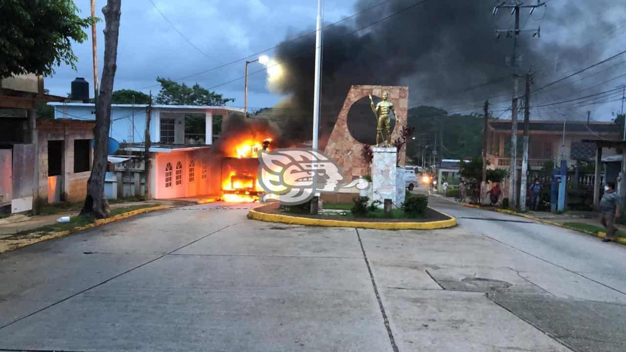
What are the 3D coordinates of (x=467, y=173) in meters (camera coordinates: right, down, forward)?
(8.78, -0.15, 28.62)

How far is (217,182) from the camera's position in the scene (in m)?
34.2

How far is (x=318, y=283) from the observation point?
22.7ft

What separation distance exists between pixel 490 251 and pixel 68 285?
7.45 meters

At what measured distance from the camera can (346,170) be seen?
31.2 metres

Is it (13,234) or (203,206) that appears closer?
(13,234)

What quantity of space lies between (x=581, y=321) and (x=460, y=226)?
27.1 feet

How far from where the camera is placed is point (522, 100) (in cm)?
2417

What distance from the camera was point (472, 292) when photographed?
670cm

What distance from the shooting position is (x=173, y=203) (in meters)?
21.9

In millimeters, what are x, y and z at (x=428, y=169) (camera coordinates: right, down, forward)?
(14955, -857, 65562)

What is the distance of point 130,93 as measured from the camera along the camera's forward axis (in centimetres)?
3891

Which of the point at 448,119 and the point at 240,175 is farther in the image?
the point at 448,119

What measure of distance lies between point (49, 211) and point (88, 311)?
38.1 feet

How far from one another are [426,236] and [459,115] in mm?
68839

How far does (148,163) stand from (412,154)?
58851 mm

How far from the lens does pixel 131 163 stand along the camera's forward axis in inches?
958

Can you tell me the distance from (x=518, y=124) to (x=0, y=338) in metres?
40.5

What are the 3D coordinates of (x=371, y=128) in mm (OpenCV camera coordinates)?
(3779, -3057, 32375)

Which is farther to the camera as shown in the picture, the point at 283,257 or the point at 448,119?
the point at 448,119

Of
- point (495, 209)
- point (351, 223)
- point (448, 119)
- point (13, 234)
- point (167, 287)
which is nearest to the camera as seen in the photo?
point (167, 287)

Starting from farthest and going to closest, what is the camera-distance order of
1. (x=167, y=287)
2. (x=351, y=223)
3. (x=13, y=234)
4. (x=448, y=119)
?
(x=448, y=119) → (x=351, y=223) → (x=13, y=234) → (x=167, y=287)

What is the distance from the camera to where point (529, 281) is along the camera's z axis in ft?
24.5
